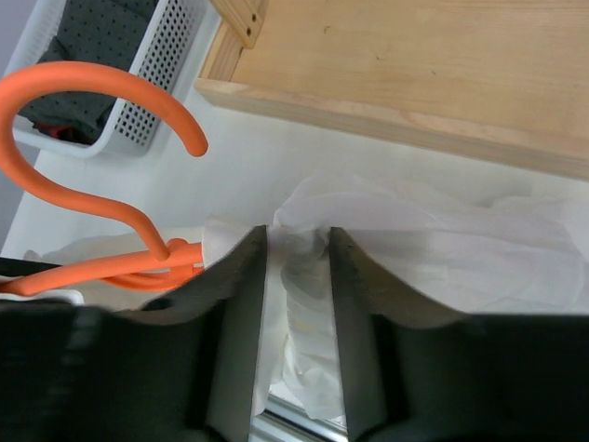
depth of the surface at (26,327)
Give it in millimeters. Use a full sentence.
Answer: Seen from the camera, the surface at (26,327) lies at a depth of 36 mm.
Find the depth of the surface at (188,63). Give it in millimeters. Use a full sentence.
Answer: The distance from the camera to the surface at (188,63) is 583 mm.
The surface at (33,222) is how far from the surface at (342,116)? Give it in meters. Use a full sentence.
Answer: In the real scene, the surface at (342,116) and the surface at (33,222) are separated by 0.569 m, point to point.
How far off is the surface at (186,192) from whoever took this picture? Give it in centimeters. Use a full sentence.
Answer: From where the picture was taken, the surface at (186,192) is about 52.8 cm away.
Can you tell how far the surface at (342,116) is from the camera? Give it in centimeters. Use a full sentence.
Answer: Along the camera's viewing axis, the surface at (342,116) is 42.4 cm out.
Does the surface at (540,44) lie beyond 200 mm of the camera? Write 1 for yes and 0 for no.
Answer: 1
